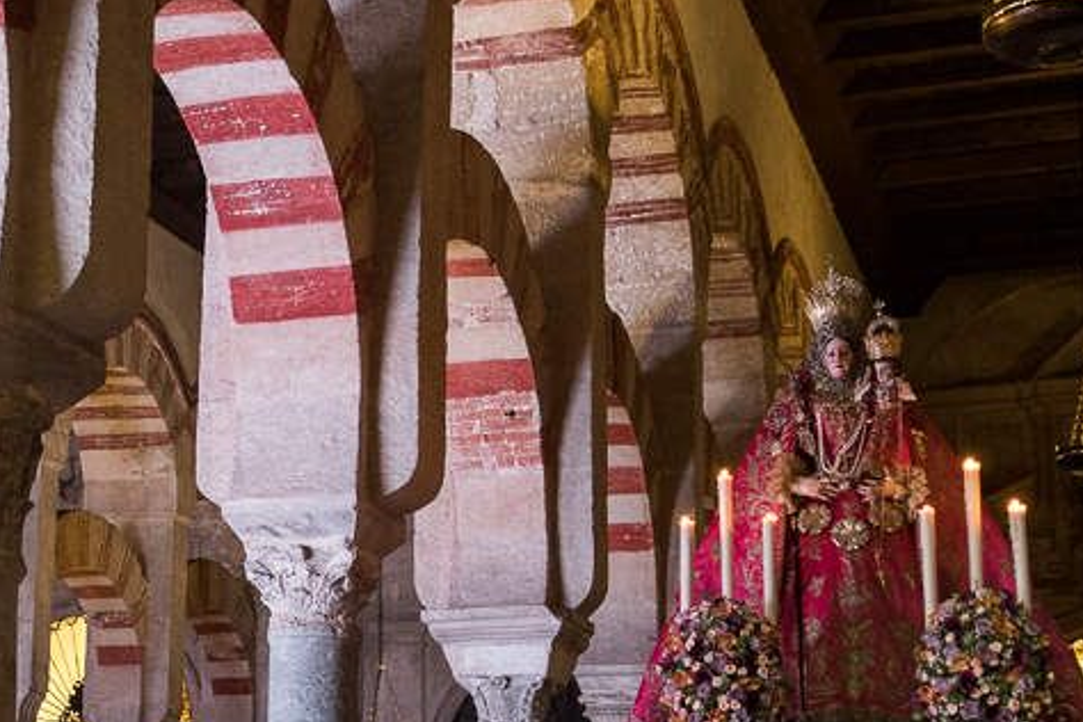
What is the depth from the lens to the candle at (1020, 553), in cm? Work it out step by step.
Edges: (1016, 497), (1021, 605)
Physical span parallel to the image plane ≈ 37.4 cm
Span in the image = sqrt((1021 - 1016)^2 + (605 - 497)^2) = 108 px
Focal length ≈ 1910 px
Depth = focal length * physical span / span in the image = 1910 * 37.4 / 108 = 661.4 cm
